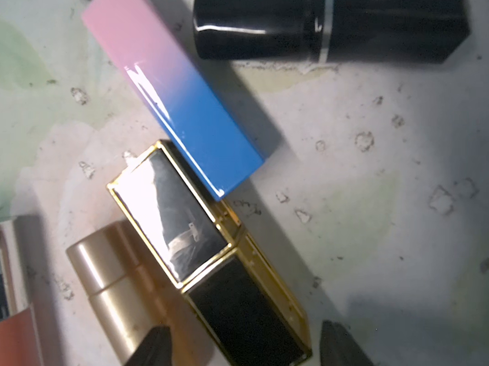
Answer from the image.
Prompt: From the tips of the fingers, how far is it to the beige tube?
Response: Measured at the fingertips, my distance to the beige tube is 0.04m.

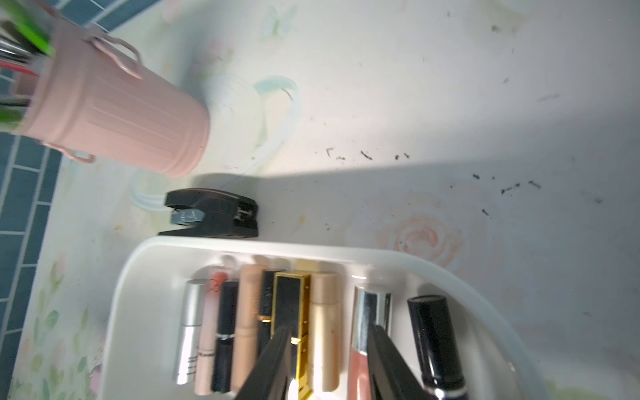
Prompt: From the tips of the fingers, how far is it to the gold-and-black square lipstick at [292, 285]?
Response: Measured at the fingertips, my distance to the gold-and-black square lipstick at [292, 285] is 0.05m.

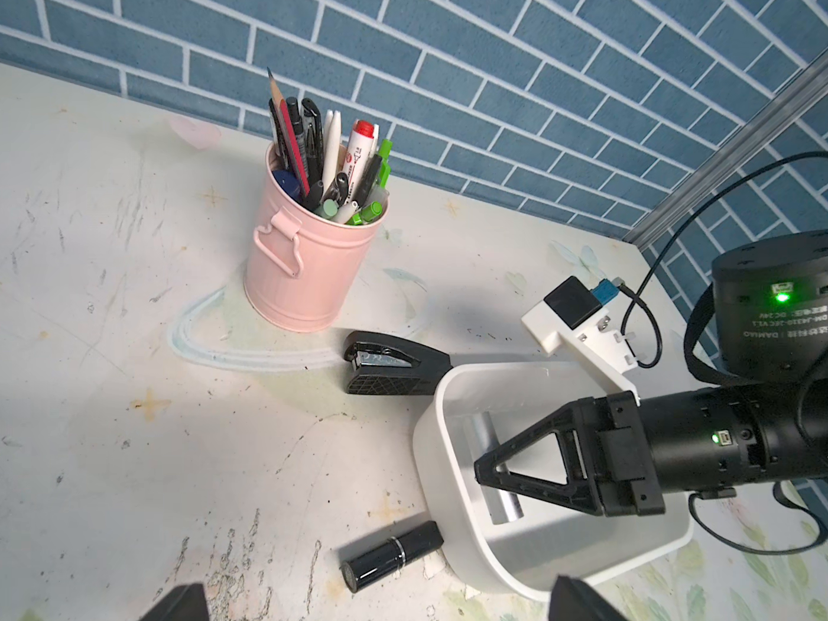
Prompt: From the tips of the fingers, how far is it to the pink pen cup?
Response: Measured at the fingertips, my distance to the pink pen cup is 0.23m.

